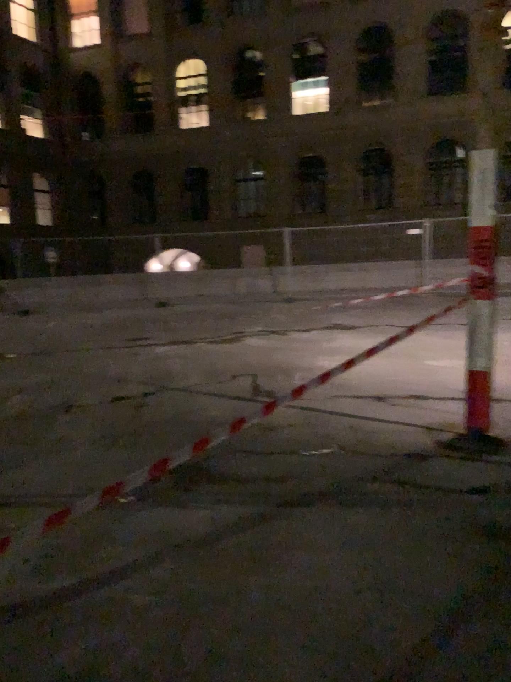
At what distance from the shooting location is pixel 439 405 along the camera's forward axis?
489 cm

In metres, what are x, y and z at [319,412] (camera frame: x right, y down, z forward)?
(0.56, 0.69, 4.89)

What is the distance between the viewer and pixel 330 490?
132 inches

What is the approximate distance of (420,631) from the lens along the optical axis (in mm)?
2090

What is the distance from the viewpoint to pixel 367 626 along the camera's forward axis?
214 cm

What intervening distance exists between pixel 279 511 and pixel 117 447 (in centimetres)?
172

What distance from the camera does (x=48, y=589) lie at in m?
2.54

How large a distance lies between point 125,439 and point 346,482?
194 cm

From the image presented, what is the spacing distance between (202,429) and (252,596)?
2.37 metres

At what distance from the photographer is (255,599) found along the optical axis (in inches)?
92.9

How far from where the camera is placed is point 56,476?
383 centimetres

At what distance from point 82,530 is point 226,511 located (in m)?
0.79

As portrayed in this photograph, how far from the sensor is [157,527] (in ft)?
10.1

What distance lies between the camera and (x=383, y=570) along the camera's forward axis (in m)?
2.49

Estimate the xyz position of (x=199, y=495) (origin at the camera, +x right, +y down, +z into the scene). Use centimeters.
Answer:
(-33, 98, 343)

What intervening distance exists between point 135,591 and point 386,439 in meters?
2.26

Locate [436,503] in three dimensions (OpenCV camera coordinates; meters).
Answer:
(0.99, 0.92, 3.08)
